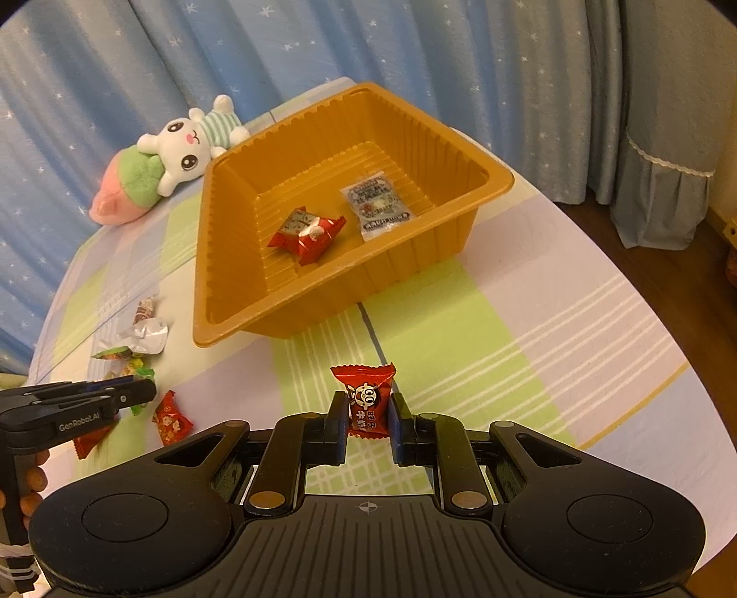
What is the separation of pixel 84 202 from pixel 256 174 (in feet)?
2.21

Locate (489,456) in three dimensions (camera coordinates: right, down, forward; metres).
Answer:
(0.033, 0.037, 0.083)

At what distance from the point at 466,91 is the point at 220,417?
0.88m

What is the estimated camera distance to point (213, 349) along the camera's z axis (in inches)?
10.77

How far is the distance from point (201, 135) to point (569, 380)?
23.96 inches

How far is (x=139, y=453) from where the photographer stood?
240mm

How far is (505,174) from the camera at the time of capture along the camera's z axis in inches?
6.98

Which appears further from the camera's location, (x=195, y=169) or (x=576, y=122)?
(x=576, y=122)

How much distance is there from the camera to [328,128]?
35.0 centimetres

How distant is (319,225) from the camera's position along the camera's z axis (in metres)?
0.27

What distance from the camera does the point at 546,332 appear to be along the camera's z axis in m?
0.19

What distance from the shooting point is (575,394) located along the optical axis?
0.529 ft

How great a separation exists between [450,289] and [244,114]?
0.74 meters

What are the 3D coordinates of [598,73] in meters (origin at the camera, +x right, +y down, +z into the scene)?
(0.737, -0.782, 0.702)

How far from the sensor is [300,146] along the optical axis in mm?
356

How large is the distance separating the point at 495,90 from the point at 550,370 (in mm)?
992

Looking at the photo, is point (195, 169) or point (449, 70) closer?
point (195, 169)

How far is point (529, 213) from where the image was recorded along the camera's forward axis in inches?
9.41

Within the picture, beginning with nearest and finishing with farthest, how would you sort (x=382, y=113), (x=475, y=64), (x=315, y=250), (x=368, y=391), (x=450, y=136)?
(x=368, y=391) < (x=450, y=136) < (x=315, y=250) < (x=382, y=113) < (x=475, y=64)

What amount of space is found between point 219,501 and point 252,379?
7.78 inches

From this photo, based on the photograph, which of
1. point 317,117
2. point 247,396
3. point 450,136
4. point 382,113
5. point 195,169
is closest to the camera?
point 450,136

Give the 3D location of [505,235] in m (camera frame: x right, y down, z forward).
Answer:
(0.102, -0.061, 0.235)
